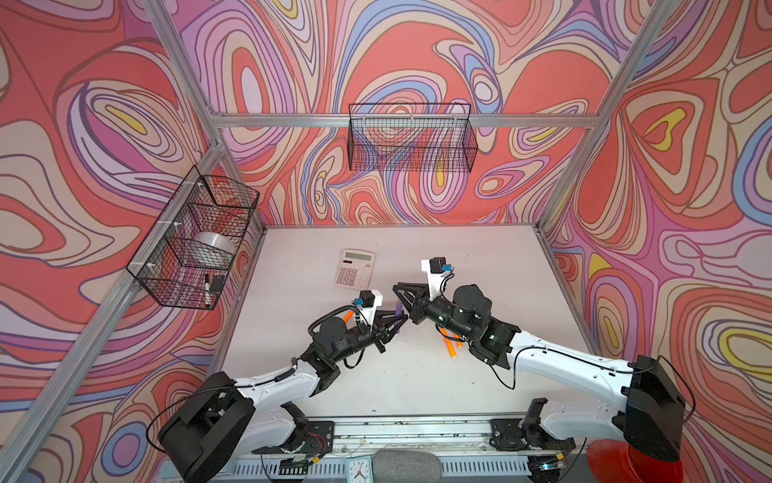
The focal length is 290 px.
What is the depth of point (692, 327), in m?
0.652
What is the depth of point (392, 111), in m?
0.937
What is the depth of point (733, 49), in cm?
58.1
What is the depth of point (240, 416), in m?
0.420
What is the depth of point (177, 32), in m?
0.752
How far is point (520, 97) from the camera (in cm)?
90.5
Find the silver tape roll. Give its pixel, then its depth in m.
(221, 242), 0.746 m
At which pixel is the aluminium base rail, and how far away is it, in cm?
(454, 435), 76.0 cm
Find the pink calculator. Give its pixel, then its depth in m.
(354, 271), 1.063 m
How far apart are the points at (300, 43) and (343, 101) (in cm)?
17.8
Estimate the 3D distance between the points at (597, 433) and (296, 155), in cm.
108.9
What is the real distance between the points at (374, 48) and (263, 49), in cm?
30.0
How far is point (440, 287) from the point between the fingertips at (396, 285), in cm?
11.2
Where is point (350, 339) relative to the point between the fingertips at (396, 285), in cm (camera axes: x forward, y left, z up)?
-4.0, 10.6, -11.8
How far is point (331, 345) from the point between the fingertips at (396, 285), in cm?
20.5
